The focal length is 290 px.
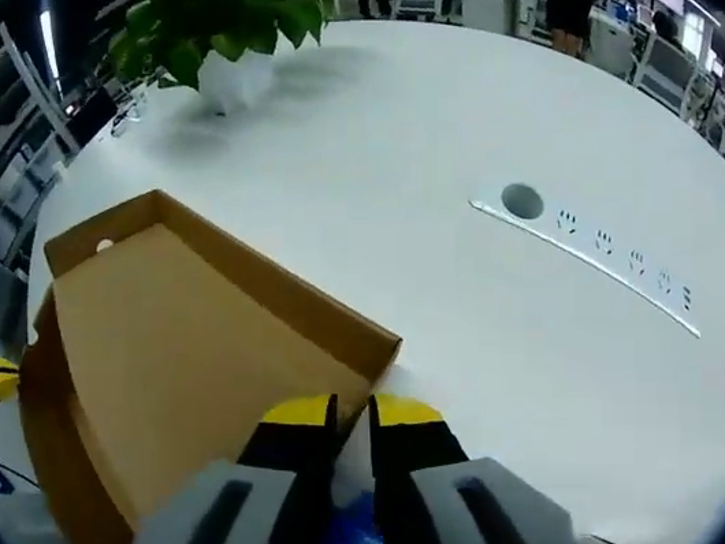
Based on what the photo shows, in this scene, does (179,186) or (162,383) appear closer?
(162,383)

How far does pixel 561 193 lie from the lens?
21.8 centimetres

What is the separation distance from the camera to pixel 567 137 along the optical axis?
0.255 meters

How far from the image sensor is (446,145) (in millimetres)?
268

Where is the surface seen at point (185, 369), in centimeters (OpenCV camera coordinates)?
(-11.7, 6.6, 15.7)

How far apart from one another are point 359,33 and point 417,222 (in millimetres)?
639

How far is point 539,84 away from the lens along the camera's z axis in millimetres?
323

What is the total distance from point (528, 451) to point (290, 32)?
0.546 meters

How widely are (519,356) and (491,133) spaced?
0.237 metres

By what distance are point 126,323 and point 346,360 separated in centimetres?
17.9

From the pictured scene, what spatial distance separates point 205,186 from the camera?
1.006 feet

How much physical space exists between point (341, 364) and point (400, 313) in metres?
0.053

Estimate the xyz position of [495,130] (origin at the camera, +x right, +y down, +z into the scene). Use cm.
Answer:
(15.2, -15.9, 27.2)

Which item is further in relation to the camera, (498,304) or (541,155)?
(541,155)

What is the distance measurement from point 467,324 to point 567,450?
0.388ft

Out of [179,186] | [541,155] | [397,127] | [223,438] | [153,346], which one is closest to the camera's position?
[223,438]

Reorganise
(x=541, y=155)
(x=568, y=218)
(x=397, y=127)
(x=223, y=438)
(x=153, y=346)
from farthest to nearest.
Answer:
(x=397, y=127) > (x=541, y=155) > (x=568, y=218) > (x=153, y=346) > (x=223, y=438)

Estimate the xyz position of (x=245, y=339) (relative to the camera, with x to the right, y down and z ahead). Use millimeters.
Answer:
(-78, 46, 179)

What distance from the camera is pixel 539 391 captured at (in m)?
0.150

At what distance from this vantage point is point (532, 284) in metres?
0.185

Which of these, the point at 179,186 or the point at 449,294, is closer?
the point at 449,294

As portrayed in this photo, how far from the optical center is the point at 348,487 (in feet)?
0.458

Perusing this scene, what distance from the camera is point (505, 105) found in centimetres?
29.5
